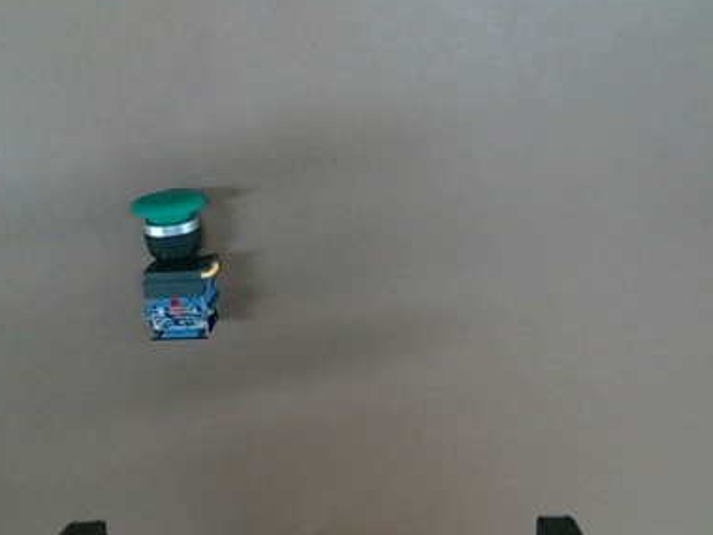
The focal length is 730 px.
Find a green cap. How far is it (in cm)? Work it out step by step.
Position in the image: (175, 206)
Edges: (132, 207), (202, 207)
Size in the image = 202 − 132 = 70 px
Physical size ≈ 3.7 cm
Distance = focal length × physical size ÷ size in the image = 730 × 3.7 ÷ 70 = 38.6 cm
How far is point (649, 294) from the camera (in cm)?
41.0
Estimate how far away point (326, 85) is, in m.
0.39
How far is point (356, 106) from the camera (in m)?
0.39
